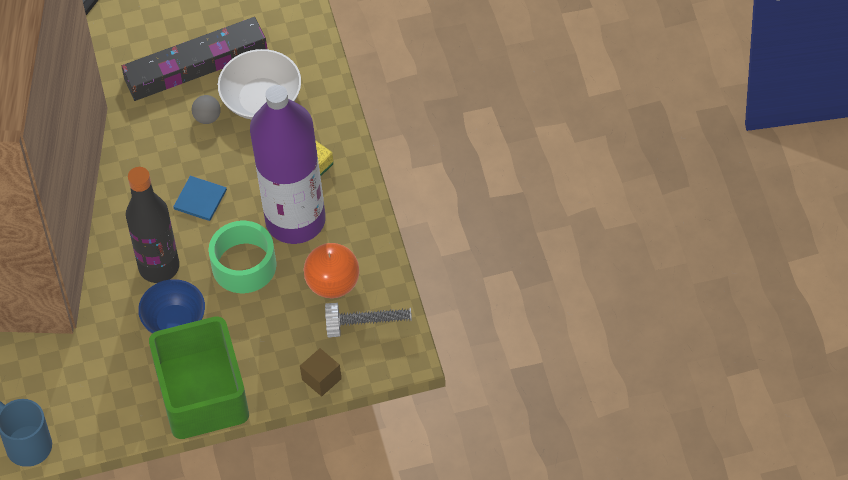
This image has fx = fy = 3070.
Checking: how far is the block at pixel (320,372) from my camera right now?
=> About 14.0 ft.
Taking 8 ft as the threshold, is the tile at pixel (200,198) beyond it from the camera?
=> Yes.
Looking at this photo, what's the depth of the spot at pixel (351,263)?
=> About 14.2 ft.
how far away is the box at pixel (192,58) from the camera in this shot
=> About 15.0 ft.
How much distance separates the camera from the spot at pixel (361,356)?
=> About 14.2 ft.
